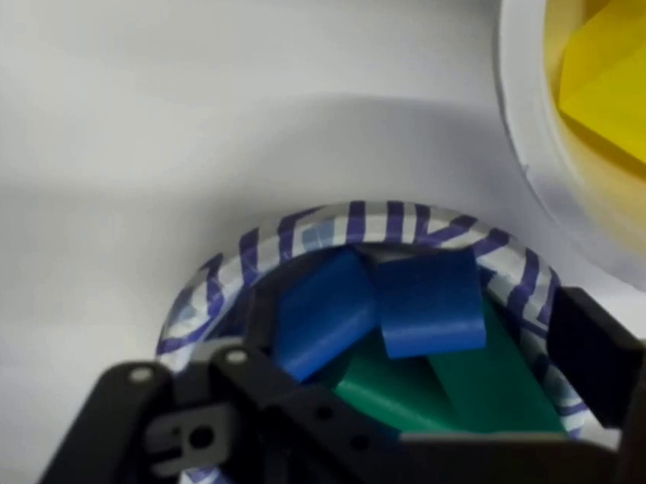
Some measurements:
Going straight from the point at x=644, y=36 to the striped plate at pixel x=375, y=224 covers 3.0 in.
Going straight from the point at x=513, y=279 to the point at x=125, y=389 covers 4.4 in.
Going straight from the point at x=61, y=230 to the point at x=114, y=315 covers 1.6 in.
